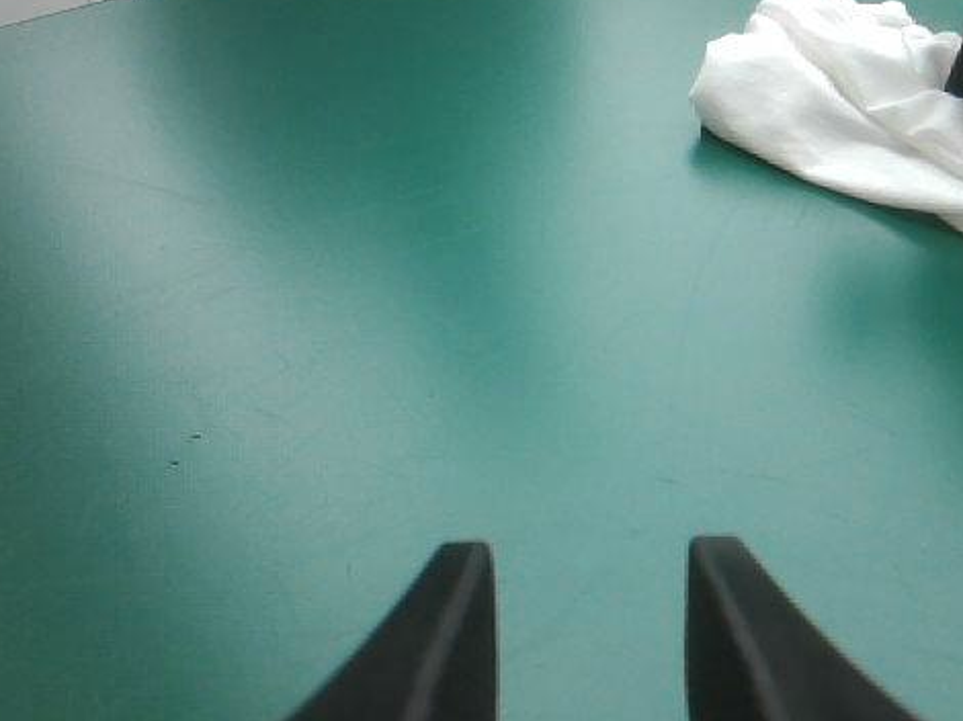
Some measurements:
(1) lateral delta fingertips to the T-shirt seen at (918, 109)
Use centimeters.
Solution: 15.9 cm right
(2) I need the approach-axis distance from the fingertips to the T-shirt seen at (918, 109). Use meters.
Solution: approx. 0.382 m
